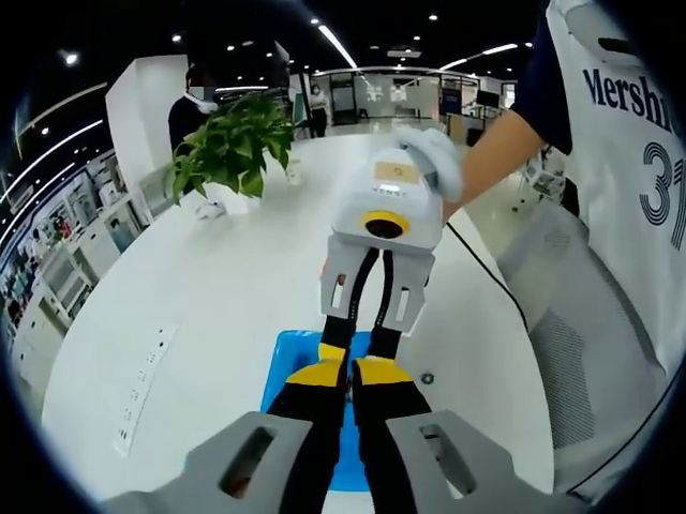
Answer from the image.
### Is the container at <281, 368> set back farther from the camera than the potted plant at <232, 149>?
No

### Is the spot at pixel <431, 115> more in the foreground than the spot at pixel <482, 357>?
No

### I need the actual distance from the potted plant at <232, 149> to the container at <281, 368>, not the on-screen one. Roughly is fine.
46 cm

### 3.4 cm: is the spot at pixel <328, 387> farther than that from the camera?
Yes

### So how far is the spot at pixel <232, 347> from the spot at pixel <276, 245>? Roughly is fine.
25 cm

